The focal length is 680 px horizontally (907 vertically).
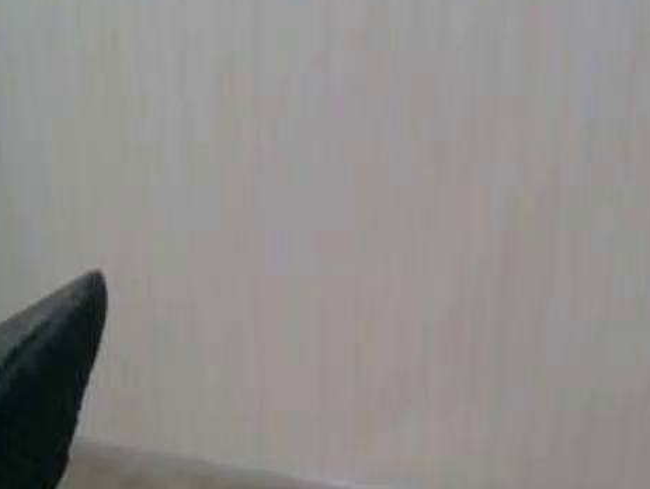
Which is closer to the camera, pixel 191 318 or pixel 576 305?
pixel 576 305

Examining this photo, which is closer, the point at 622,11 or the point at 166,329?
the point at 622,11

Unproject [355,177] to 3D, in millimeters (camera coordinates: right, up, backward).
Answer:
(38, 61, -848)

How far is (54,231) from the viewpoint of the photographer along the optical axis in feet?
3.198

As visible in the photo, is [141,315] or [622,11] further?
[141,315]

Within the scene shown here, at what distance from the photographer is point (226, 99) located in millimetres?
861

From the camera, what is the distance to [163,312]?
96.7cm

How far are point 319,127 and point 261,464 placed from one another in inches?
15.37

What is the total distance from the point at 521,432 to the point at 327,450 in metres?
0.268

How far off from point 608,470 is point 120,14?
0.759 m

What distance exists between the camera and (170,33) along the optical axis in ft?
2.806

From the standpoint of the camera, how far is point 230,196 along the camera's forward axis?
0.894 meters

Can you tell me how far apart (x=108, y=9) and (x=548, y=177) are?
21.89 inches

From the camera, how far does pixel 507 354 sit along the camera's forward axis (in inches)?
33.93

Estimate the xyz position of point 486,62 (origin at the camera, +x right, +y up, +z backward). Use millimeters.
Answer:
(182, 154, -774)

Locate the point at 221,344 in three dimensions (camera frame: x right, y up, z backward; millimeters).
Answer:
(-145, -105, -958)

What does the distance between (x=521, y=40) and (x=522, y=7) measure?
0.085 ft

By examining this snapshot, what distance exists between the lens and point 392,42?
0.795 metres

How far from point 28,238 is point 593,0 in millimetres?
776

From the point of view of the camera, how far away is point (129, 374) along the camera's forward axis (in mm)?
1009

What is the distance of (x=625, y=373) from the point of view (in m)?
0.832
